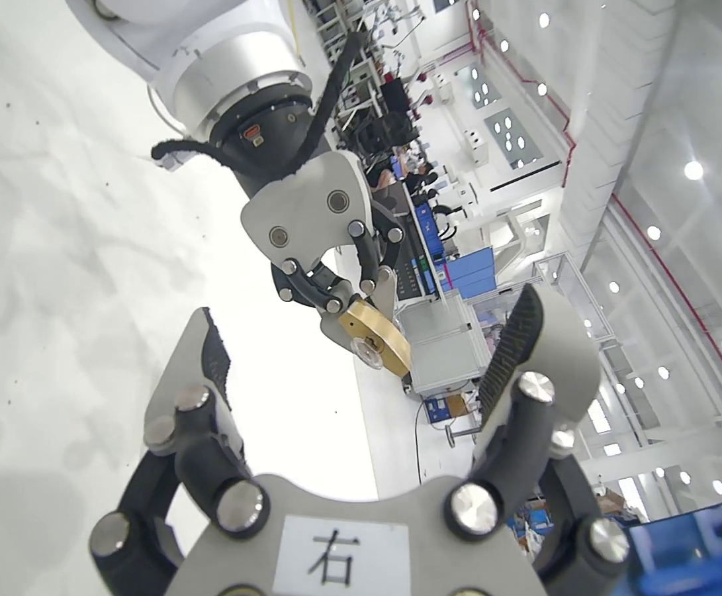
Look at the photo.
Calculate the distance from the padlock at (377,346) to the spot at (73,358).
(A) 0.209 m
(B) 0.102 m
(A) 0.209 m
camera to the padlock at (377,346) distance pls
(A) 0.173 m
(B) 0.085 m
(A) 0.173 m
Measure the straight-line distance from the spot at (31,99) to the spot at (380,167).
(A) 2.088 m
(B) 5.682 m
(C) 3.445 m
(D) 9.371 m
(B) 5.682 m
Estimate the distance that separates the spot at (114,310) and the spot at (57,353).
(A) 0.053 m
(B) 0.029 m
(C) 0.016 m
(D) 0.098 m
(A) 0.053 m
